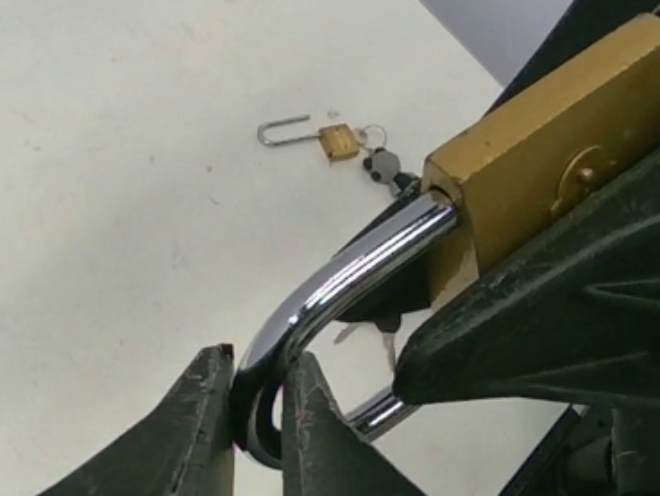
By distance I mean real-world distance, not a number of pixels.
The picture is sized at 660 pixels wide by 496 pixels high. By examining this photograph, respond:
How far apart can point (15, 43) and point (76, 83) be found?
0.056m

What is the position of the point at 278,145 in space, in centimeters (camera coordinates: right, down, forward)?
(-4.4, -8.5, 65.2)

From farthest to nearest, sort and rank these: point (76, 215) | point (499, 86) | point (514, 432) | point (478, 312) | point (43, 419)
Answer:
1. point (499, 86)
2. point (514, 432)
3. point (76, 215)
4. point (43, 419)
5. point (478, 312)

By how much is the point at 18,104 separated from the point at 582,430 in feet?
1.633

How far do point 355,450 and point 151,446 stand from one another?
2.5 cm

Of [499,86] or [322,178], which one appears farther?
[499,86]

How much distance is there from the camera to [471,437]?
602 mm

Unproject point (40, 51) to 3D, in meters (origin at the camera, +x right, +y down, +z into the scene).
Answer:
(-0.230, -0.156, 0.607)

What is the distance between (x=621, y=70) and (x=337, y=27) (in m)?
0.629

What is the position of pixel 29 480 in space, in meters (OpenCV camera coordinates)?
(-0.190, 0.147, 0.473)

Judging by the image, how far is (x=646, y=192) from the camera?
5.21 inches

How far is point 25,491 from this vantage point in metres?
0.469

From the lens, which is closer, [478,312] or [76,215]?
[478,312]

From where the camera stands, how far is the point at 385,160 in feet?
2.204

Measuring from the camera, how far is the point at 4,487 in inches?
18.35

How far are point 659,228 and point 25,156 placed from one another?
0.520 meters

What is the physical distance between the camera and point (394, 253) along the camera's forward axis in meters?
0.141

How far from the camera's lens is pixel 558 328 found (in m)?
0.140

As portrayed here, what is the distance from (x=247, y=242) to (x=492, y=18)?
1.244ft

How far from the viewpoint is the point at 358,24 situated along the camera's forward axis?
0.745m

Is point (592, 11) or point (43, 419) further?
point (43, 419)

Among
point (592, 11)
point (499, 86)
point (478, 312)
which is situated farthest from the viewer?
point (499, 86)

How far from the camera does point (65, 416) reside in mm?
498
